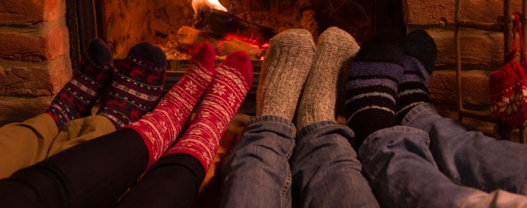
Q1. What's the navy patterned sock at <375, 84>'s width in m?
A1. around 0.10 meters

Q2. Looking at this photo, is the burning log at <219, 44> or the gray wool sock at <326, 76> farther from where the picture was taken?
A2. the burning log

